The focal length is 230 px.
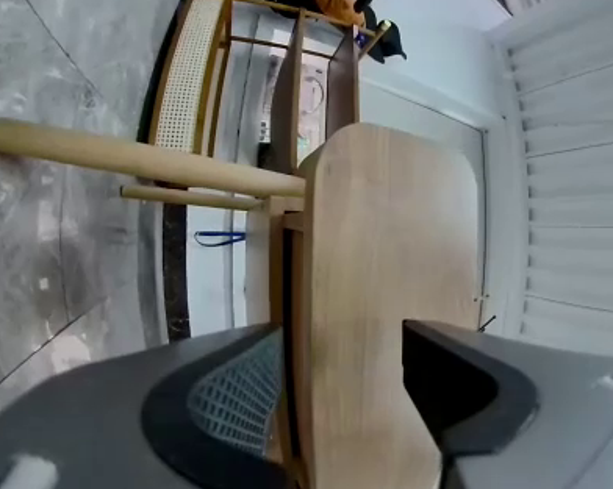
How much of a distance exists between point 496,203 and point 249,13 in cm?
266.4

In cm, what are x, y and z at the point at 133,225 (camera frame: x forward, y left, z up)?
(67.5, 53.9, 4.3)

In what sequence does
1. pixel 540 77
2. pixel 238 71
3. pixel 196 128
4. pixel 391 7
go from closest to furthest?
pixel 196 128, pixel 238 71, pixel 391 7, pixel 540 77

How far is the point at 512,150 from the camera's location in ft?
5.561

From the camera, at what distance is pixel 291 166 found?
2.204 feet

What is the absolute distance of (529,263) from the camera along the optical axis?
1.848 meters

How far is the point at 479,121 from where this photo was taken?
5.666ft

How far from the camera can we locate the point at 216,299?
109.9 cm

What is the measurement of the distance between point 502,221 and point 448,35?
193.1cm

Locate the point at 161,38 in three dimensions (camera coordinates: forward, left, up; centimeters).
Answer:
(53.6, 49.2, 61.8)

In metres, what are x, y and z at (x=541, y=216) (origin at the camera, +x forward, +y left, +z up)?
(1.673, -2.360, 0.207)

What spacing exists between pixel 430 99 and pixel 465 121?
610mm

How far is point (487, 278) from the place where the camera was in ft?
6.800

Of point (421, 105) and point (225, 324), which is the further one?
point (421, 105)

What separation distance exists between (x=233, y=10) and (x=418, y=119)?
4.960 ft

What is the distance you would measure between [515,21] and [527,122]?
1213mm

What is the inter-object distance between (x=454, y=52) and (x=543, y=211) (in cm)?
183.6

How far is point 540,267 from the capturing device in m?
1.729

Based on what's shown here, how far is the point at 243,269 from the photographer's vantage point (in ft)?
3.552

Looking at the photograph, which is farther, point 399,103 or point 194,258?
point 399,103

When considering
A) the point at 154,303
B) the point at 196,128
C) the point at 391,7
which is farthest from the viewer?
the point at 391,7

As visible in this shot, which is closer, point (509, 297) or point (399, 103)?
point (399, 103)

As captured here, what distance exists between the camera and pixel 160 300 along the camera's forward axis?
0.994 meters
